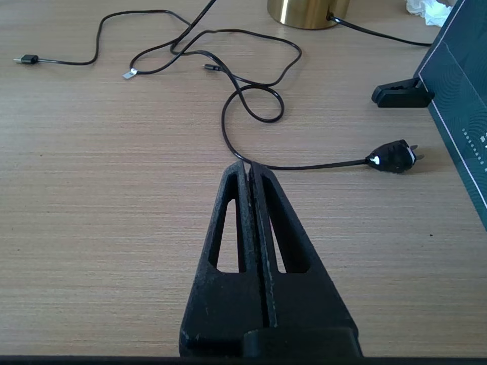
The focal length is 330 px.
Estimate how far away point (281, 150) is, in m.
0.36
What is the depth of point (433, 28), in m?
0.48
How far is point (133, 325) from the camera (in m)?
0.26
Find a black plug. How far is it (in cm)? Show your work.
Position in the image: (393, 158)
Edges: (388, 143), (400, 172)
Size in pixels = sqrt((400 - 388)^2 + (172 - 143)^2) = 31 px
Physical size: about 3.3 cm
Distance = focal length * physical size / size in pixels = 330 * 3.3 / 31 = 35.1 cm
